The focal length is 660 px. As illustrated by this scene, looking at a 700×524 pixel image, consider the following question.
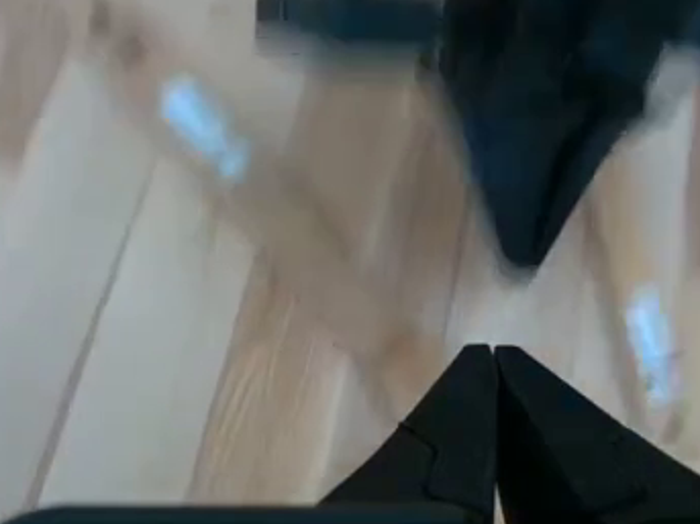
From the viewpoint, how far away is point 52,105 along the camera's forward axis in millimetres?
261

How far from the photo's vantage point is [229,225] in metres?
0.257

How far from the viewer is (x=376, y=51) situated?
159 millimetres

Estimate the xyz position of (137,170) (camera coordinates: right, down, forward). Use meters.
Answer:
(-0.078, -0.034, 0.258)

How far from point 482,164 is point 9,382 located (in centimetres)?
17.2

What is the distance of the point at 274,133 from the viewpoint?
0.884 ft

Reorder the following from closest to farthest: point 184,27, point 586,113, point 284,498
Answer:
point 586,113, point 284,498, point 184,27

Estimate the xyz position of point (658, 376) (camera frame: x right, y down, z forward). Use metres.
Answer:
(0.129, 0.048, 0.263)

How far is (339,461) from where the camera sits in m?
0.239

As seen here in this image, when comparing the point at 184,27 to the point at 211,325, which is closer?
the point at 211,325

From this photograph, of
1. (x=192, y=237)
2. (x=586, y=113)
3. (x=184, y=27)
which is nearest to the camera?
(x=586, y=113)

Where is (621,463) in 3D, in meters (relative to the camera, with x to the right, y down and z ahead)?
(0.027, 0.020, 0.063)

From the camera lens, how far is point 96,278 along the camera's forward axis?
24.6 centimetres

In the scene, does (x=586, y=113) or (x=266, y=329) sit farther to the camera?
(x=266, y=329)

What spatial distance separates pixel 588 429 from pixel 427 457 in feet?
0.062

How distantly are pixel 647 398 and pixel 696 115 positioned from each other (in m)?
0.141

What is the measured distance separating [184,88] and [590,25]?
0.161 metres

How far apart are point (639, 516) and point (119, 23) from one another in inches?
10.78

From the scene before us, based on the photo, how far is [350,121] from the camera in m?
0.275

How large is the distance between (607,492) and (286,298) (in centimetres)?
20.0

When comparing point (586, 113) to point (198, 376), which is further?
point (198, 376)

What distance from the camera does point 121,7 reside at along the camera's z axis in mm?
275

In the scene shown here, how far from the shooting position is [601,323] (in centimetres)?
26.6
